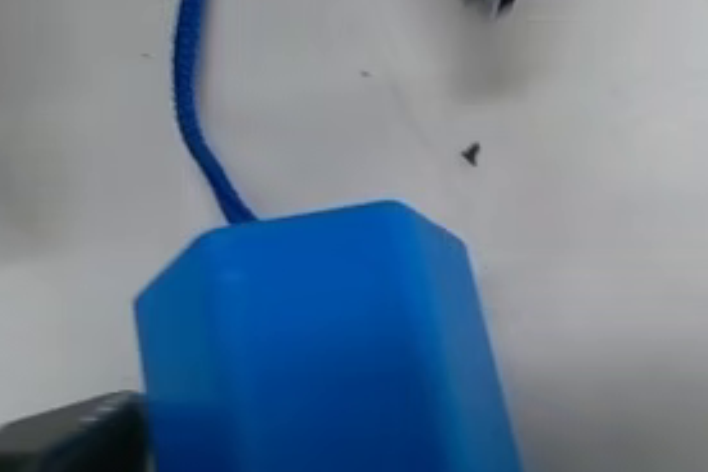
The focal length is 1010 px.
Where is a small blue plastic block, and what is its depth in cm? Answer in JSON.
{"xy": [327, 409], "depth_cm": 8.2}
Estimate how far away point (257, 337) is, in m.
0.082
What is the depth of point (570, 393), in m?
0.105
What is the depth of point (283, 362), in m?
0.082
